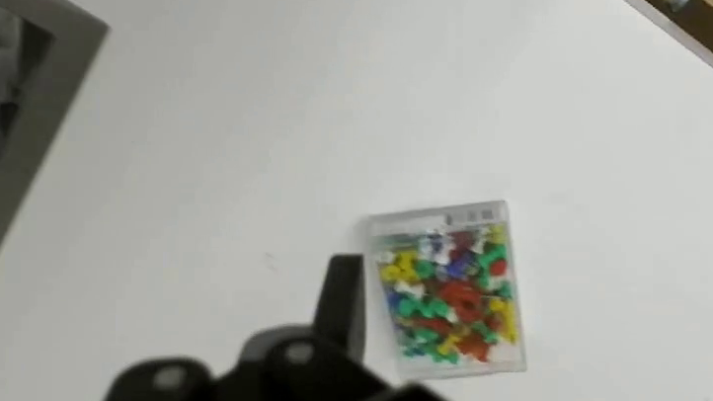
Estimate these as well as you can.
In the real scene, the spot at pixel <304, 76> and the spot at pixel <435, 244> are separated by 0.102 m, point to point.
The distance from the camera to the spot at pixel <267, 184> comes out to 0.353 m.
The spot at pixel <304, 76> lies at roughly 0.319 m from the camera.
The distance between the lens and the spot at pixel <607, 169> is 0.329 m.
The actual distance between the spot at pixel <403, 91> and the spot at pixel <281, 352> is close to 0.217 m.
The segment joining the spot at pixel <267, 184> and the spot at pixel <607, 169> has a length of 0.161 m.
